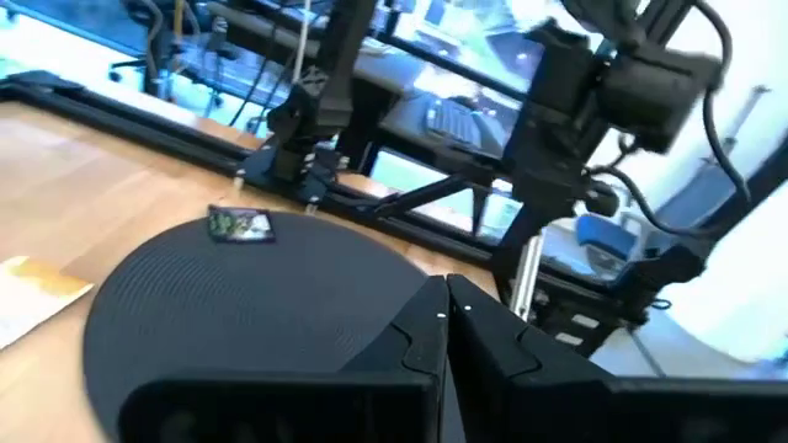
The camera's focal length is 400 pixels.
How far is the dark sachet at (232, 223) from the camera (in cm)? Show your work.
Real size ≈ 7.2 cm
Opposite edges: (208, 222), (270, 226)
Size in the image = √((270 − 208)² + (226 − 222)²) = 62 px
Distance = focal length × real size / size in the image = 400 × 7.2 / 62 = 46.5 cm
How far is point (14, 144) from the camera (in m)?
0.455
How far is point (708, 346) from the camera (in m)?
2.755
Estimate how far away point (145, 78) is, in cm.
196.3
